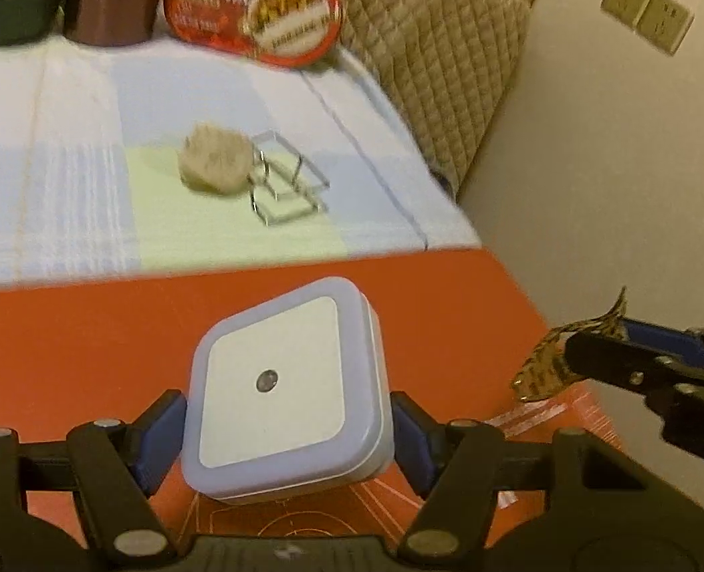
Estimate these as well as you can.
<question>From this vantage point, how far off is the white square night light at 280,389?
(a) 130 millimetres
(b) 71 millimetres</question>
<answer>(a)</answer>
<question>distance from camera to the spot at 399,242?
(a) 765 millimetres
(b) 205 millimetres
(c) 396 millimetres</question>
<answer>(c)</answer>
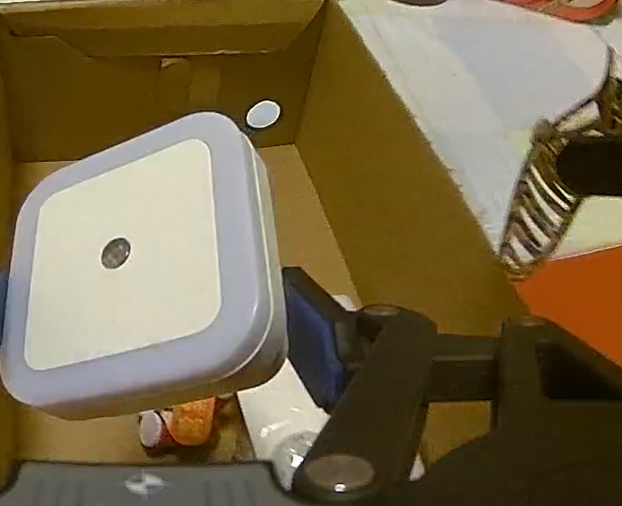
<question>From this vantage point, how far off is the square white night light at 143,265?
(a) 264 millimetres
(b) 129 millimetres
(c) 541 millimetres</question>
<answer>(b)</answer>
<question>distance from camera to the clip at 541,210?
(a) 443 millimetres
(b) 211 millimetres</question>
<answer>(b)</answer>
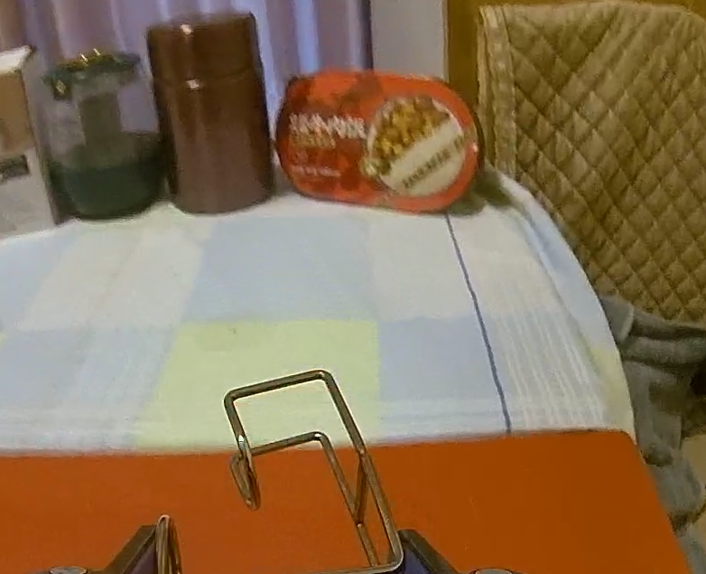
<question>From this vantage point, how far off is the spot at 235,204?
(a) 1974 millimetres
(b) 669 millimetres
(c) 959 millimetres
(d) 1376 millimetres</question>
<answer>(b)</answer>
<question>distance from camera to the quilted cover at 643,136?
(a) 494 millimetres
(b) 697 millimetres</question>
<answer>(b)</answer>
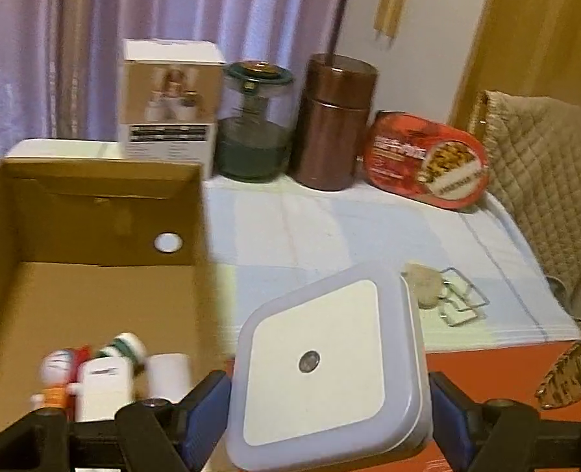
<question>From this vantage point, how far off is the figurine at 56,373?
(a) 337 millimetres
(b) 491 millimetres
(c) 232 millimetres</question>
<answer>(a)</answer>
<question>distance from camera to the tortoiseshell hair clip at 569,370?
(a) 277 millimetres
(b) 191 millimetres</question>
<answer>(b)</answer>
